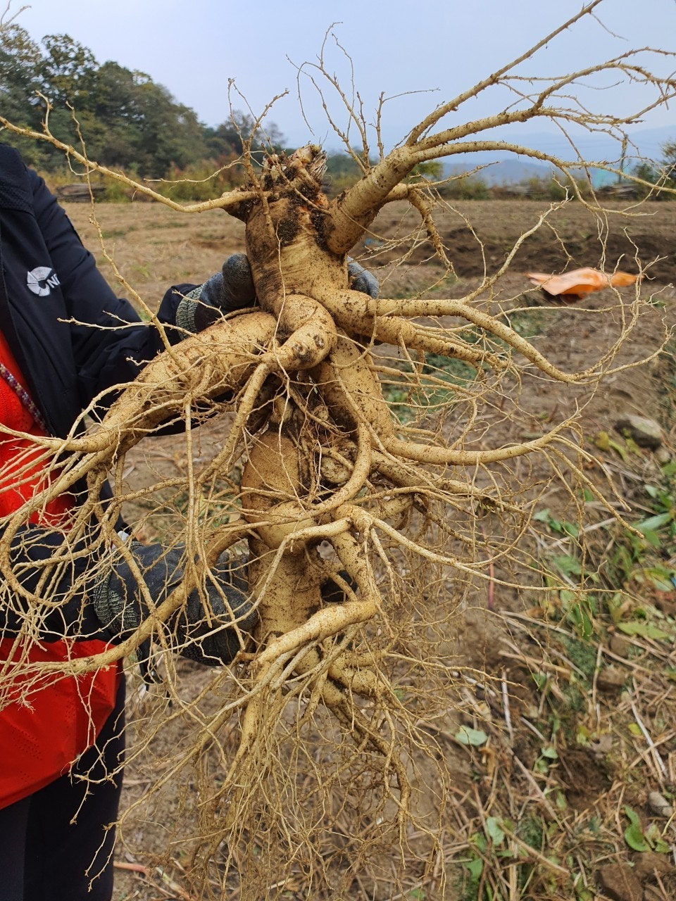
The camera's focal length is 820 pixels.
> What distance is the black jacket sleeve at (97,306) from the camera at, in m? No need to be exact.
0.88
> The gray work glove at (244,293) to the black jacket sleeve at (97,306), how far, in m? No need to be exact.
0.16
> How far does the camera sit from the gray work glove at (244,293), in m? No need to be exact.
0.91
